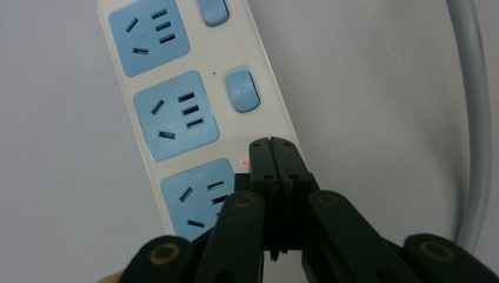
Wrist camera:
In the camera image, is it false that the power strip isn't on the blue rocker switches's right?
no
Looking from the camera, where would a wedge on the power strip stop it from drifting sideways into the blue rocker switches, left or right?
right
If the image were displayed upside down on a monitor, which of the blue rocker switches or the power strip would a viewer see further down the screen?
the blue rocker switches
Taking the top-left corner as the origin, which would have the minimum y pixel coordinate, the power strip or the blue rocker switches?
the blue rocker switches
